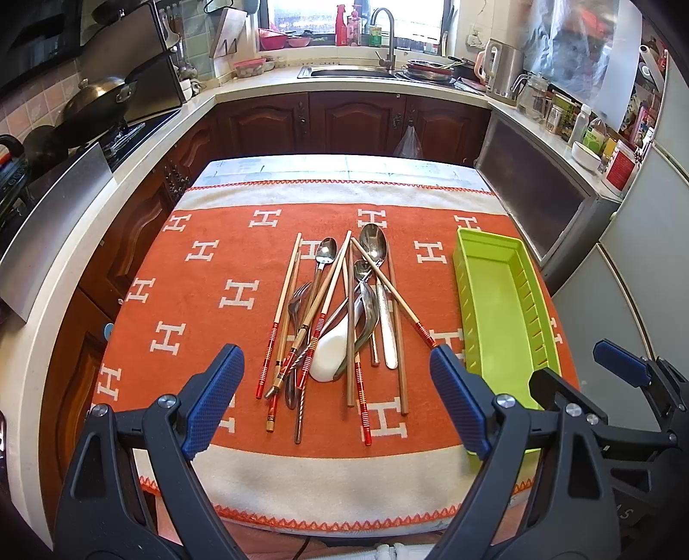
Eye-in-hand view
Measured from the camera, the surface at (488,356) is 0.274 meters away.
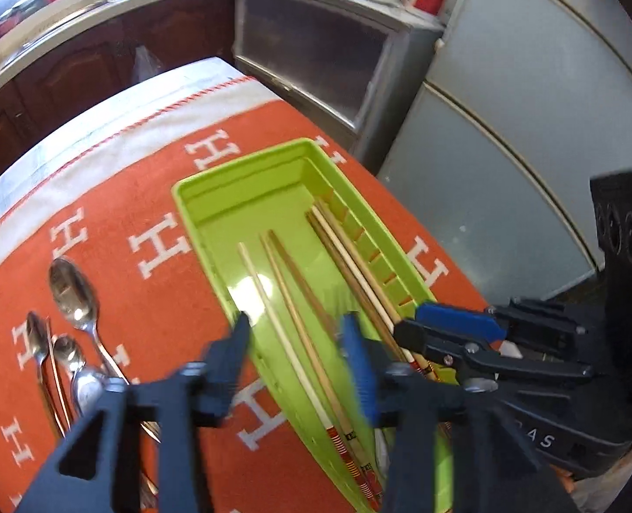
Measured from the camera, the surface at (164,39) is 0.533 meters away.
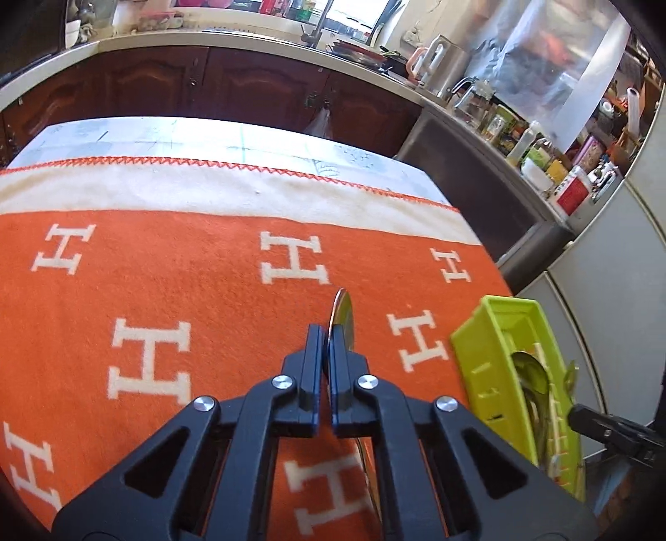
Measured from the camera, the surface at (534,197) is 0.464 meters away.
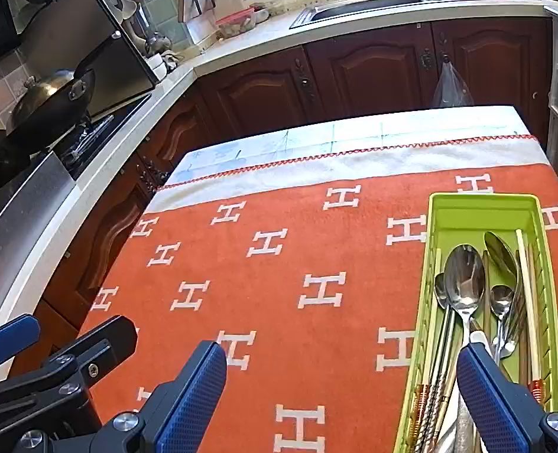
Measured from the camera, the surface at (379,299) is 0.351 meters away.
